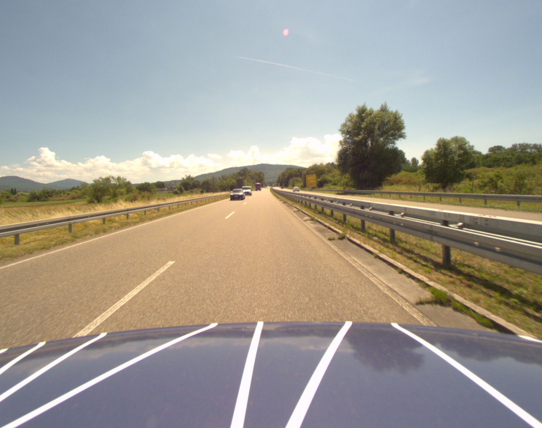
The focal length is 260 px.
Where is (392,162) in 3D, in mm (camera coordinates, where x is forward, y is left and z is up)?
(42512, -19603, 8431)

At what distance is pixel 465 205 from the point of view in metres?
17.6

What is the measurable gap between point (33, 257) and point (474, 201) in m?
24.5

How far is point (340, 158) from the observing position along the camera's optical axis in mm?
46783

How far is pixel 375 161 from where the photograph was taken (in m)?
40.8

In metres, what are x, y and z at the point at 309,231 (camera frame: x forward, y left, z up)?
(9.92, -1.40, -0.64)

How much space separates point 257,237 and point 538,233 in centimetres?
889

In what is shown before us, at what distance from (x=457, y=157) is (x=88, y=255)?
197 ft

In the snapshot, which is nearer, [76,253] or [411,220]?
[411,220]

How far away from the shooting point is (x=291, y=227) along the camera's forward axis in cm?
1105

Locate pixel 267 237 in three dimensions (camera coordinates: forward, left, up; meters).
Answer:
(8.87, 0.14, -0.77)

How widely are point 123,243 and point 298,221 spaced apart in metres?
7.70

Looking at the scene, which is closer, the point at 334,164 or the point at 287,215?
the point at 287,215

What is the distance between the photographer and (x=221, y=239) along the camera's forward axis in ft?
28.3

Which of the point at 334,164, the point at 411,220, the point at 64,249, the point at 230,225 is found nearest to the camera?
the point at 411,220

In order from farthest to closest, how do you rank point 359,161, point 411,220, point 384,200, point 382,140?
point 359,161, point 382,140, point 384,200, point 411,220

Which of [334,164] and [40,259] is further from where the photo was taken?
[334,164]

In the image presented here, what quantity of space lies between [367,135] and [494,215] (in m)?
33.6

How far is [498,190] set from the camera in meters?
29.1

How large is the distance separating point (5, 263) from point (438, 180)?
204 ft

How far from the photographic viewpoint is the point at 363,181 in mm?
42357

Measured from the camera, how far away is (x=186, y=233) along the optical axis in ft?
32.9

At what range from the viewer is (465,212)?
1494 centimetres
